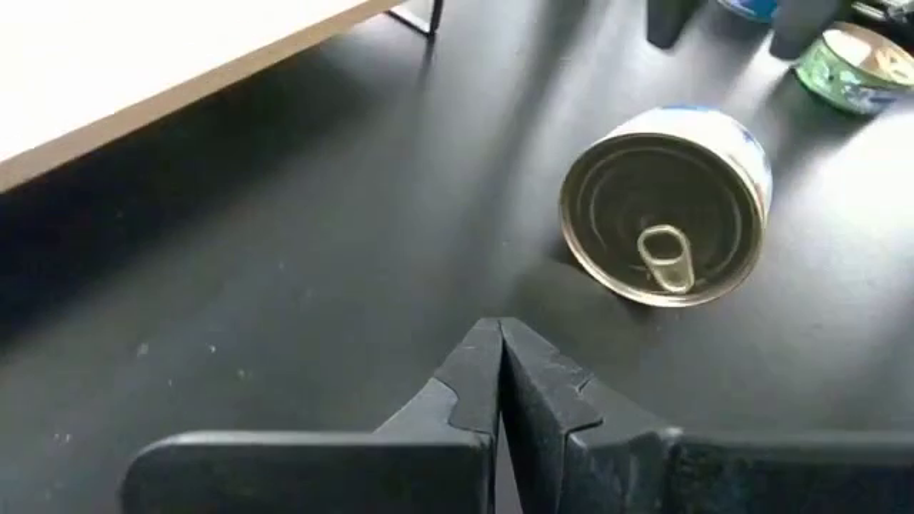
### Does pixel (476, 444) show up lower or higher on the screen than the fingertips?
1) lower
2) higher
1

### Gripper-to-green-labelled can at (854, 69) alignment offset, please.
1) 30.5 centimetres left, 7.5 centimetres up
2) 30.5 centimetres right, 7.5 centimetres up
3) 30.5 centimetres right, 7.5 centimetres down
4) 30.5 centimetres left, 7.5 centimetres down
2

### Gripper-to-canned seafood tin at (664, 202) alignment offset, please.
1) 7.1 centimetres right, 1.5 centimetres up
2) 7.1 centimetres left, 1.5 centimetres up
1

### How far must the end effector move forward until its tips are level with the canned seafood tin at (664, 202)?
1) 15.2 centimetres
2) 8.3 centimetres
2

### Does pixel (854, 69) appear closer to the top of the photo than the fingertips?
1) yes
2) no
1

